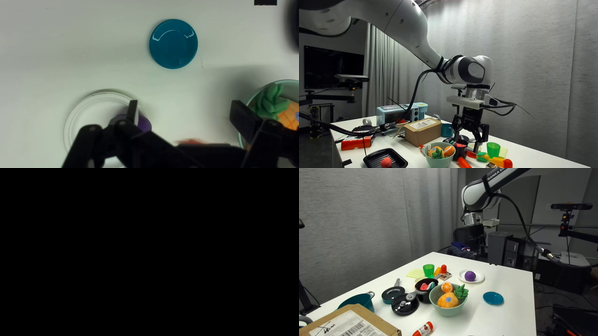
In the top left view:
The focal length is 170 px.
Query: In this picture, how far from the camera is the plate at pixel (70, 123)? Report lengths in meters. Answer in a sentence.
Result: The plate at pixel (70, 123) appears at a camera distance of 0.356m.
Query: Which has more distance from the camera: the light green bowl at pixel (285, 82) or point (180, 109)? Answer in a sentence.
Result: In terms of distance to the camera, between point (180, 109) and the light green bowl at pixel (285, 82) the larger belongs to point (180, 109).
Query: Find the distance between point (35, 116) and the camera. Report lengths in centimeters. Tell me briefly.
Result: The distance between the lens and point (35, 116) is 35.9cm.
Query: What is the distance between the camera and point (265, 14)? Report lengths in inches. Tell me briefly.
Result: Point (265, 14) lies at roughly 14.3in from the camera.
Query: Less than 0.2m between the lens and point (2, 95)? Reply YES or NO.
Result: NO
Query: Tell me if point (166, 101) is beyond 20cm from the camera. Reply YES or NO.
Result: YES
